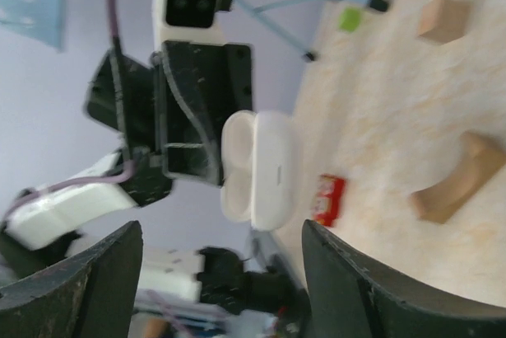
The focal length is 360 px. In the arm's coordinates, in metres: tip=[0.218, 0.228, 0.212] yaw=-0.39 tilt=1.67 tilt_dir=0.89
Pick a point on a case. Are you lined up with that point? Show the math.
Case: pixel (266, 176)
Spot straight below the gripper: right of the picture
Offset right in the picture ≈ 0.008 m, ignoring height (the point only appears left of the landing spot because of the viewpoint)
Offset up in the picture ≈ 0.039 m
Picture right, in the arm's axes = (cos(yaw), sin(yaw)) = (cos(-0.39), sin(-0.39)) = (0.925, -0.380)
Picture up, in the arm's axes = (-sin(yaw), cos(yaw)) = (0.380, 0.925)
Move = offset right × picture right + offset up × picture up = 0.008 × (0.925, -0.380) + 0.039 × (0.380, 0.925) = (0.022, 0.033) m
New position = tip + move = (0.218, 0.228) + (0.022, 0.033) = (0.240, 0.261) m
Distance to move = √(0.022² + 0.033²) = 0.040 m
Lined up (within 0.02 m)? 0.040 ≥ 0.02, so no
